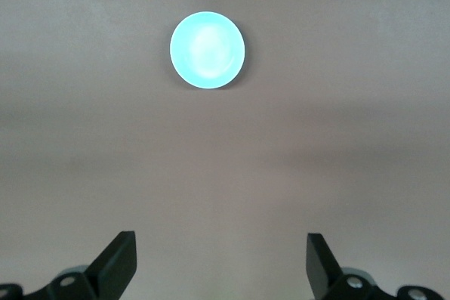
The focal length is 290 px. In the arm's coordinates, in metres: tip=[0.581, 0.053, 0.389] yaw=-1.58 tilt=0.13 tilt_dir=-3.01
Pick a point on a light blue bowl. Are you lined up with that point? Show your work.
Light blue bowl: at (207, 47)
Spot straight below the gripper: (231, 114)
Offset right in the picture ~ -0.039 m
Offset up in the picture ~ 0.120 m
Picture right, in the arm's axes = (cos(yaw), sin(yaw)) = (cos(-1.58), sin(-1.58)) = (-0.009, -1.000)
Picture up, in the arm's axes = (-sin(yaw), cos(yaw)) = (1.000, -0.009)
Move = offset right * picture right + offset up * picture up = -0.039 * (-0.009, -1.000) + 0.120 * (1.000, -0.009) = (0.120, 0.038) m
Target = tip + move = (0.581, 0.053) + (0.120, 0.038) = (0.701, 0.091) m
Length of the move = sqrt(0.120**2 + 0.038**2) = 0.126 m
Lined up (within 0.02 m)? 0.126 >= 0.02, so no
